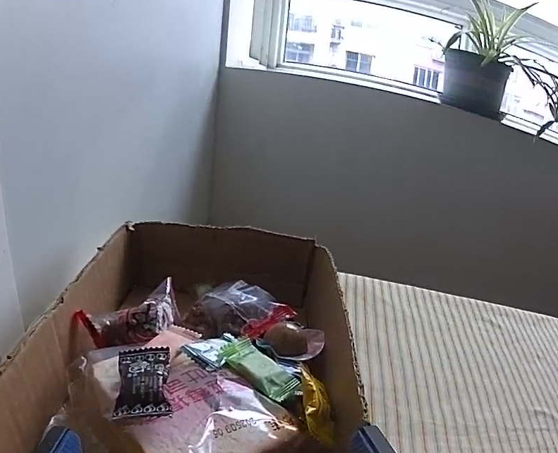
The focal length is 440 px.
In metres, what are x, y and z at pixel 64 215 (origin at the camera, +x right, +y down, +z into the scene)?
(-0.168, -0.014, 0.315)

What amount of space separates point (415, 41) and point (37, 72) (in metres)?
1.49

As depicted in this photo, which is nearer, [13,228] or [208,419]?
[208,419]

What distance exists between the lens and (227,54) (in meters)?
0.77

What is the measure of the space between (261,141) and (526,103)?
4.133 feet

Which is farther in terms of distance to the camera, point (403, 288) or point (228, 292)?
point (403, 288)

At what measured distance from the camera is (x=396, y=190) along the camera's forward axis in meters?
0.83

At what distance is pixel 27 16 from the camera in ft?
0.72

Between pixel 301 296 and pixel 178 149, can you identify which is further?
pixel 178 149

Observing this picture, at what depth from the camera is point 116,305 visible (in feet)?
1.03

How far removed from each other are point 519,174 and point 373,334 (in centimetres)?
63.5

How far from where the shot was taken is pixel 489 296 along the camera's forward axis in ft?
2.88

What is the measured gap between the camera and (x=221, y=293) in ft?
0.96

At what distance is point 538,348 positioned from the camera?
371 mm

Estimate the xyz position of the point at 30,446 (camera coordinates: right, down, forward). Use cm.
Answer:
(-12.6, 10.9, 17.4)

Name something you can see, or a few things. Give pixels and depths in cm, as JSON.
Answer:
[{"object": "green packet", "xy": [258, 365], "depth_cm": 22.6}, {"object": "bagged bread slice", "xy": [215, 436], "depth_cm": 17.0}, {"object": "black packet", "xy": [141, 380], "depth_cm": 18.8}, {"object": "cardboard box", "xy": [347, 335], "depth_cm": 23.7}, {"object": "potted plant", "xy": [476, 66], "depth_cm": 73.8}]

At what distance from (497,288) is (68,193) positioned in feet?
2.85

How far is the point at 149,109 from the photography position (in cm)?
47.1
